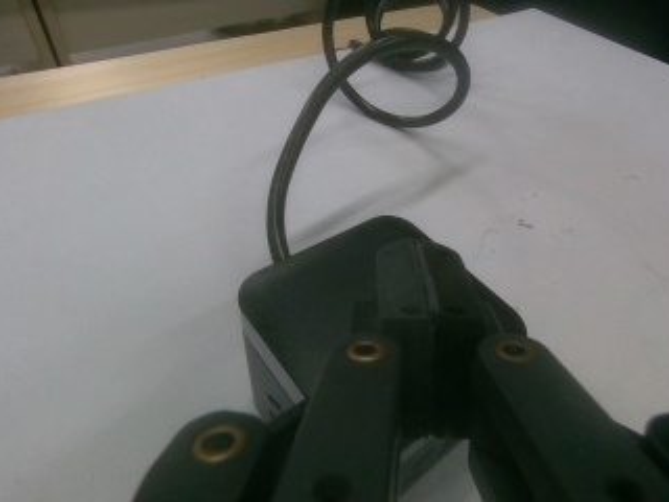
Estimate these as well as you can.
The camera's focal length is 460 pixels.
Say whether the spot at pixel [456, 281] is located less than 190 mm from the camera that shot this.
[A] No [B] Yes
B
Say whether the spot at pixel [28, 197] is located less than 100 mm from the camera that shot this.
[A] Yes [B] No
B
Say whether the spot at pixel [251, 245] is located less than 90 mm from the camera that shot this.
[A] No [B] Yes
A
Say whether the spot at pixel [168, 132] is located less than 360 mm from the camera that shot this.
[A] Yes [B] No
A
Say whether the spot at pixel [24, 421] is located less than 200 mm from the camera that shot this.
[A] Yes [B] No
A
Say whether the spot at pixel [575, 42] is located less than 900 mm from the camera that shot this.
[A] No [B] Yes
B
